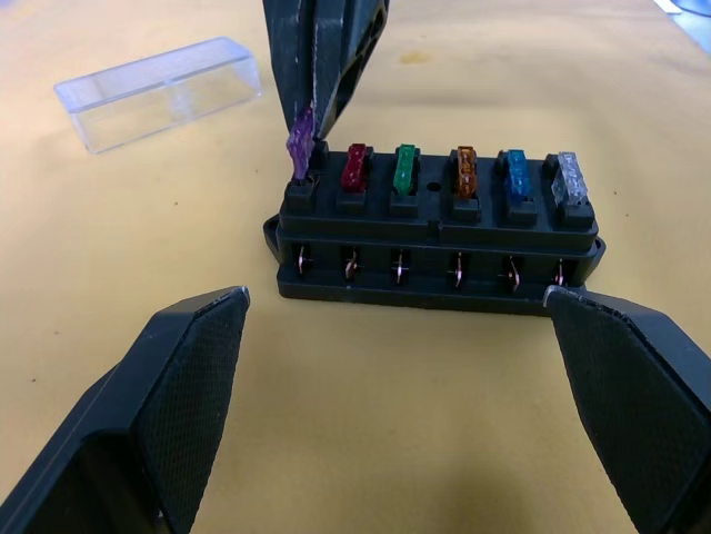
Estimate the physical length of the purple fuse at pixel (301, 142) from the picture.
~0.7 inches
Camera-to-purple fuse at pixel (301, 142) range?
~5.1 inches
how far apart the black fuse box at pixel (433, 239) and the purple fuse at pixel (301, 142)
~1.9 inches
